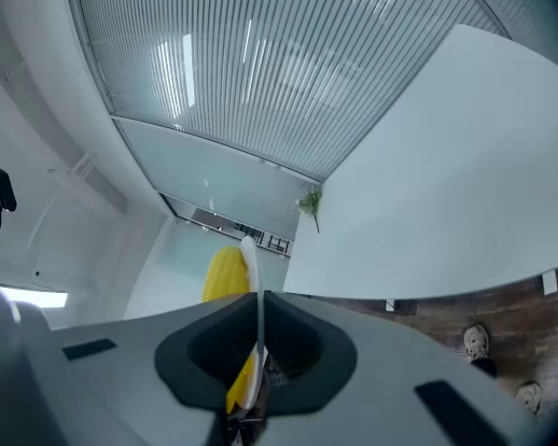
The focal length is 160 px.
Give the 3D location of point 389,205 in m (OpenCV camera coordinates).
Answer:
(0.306, -0.046, 0.413)

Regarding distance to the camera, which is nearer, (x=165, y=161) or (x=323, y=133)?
(x=323, y=133)

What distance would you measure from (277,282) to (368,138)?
100.91 inches

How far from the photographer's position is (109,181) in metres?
1.825

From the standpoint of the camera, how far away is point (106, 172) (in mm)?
1586

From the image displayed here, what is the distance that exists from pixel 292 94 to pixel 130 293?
3.492m

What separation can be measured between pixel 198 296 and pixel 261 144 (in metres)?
2.535

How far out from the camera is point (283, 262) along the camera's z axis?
113.34 inches

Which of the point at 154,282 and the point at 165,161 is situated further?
the point at 154,282

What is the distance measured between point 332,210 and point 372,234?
30.7 cm

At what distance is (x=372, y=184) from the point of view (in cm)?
51.4

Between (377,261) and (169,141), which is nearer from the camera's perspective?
(377,261)

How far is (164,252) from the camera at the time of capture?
7.878 ft

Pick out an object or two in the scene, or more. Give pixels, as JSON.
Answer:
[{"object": "corn", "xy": [227, 277]}]

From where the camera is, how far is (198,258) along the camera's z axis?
2526 mm

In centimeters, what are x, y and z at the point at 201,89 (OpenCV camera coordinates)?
(-34.6, -63.3, 57.1)

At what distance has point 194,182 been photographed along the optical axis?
134.7 centimetres

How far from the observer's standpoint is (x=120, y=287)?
1.991 meters
